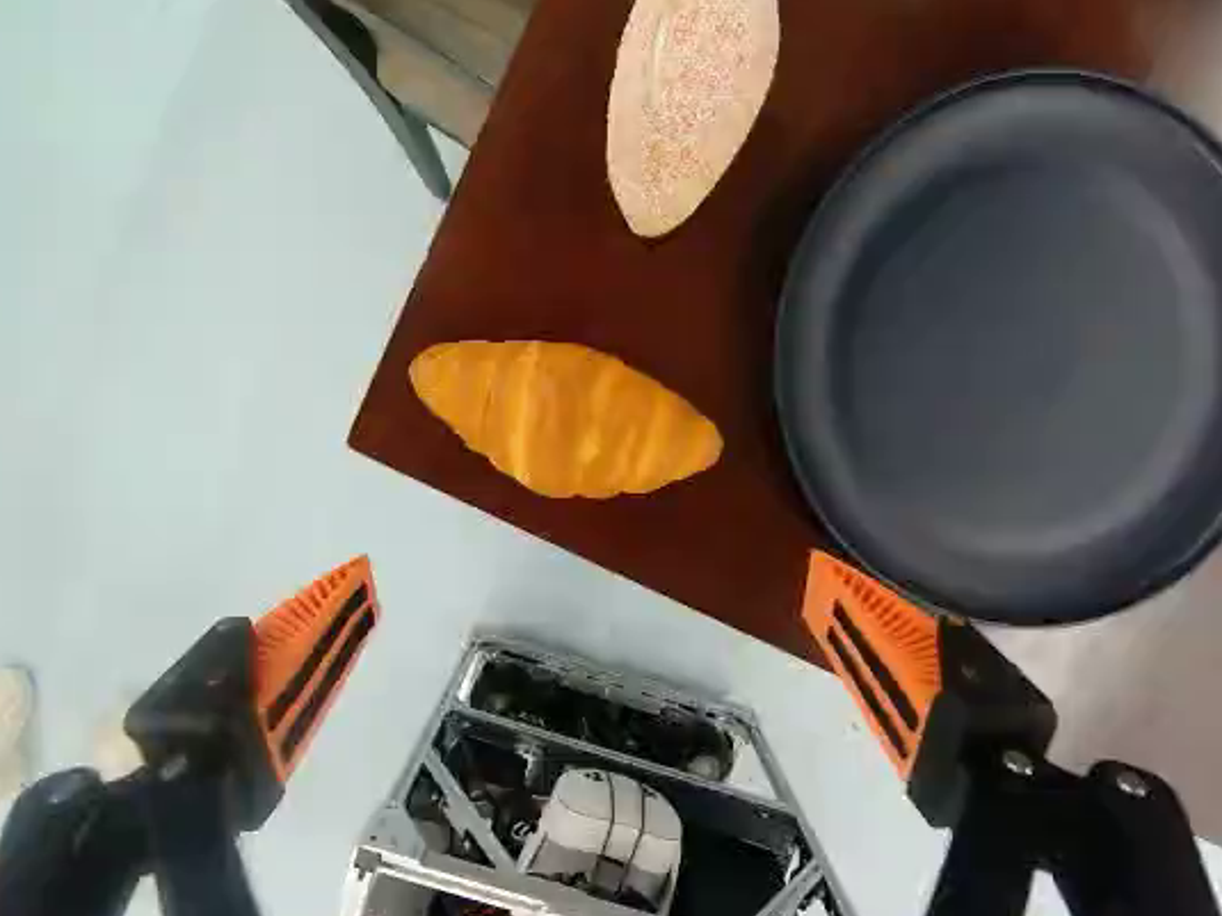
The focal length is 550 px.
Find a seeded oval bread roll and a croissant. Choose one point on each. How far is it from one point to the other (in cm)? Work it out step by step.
Seeded oval bread roll: at (695, 90), depth ≈ 20.0 cm
Croissant: at (565, 419), depth ≈ 22.4 cm
Difference across the image ≈ 12.9 cm
Depth difference = 22.4 - 20.0 = 2.4 cm
Total distance = √(difference across the image² + depth difference²) = √(12.9² + 2.4²) = 13.1 cm
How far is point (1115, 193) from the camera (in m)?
0.251
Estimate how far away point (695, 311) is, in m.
0.265
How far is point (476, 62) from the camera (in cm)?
37.4
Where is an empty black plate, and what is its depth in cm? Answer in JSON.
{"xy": [1038, 343], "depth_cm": 25.9}
